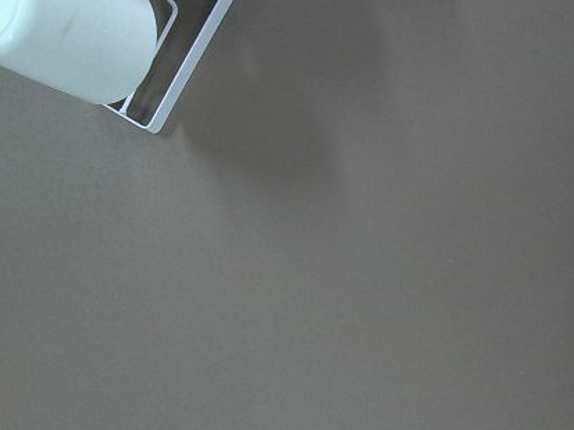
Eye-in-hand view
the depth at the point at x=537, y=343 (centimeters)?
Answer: about 38 cm
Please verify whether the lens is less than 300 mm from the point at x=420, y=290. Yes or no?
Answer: no
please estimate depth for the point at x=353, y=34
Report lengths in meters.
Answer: about 0.44 m
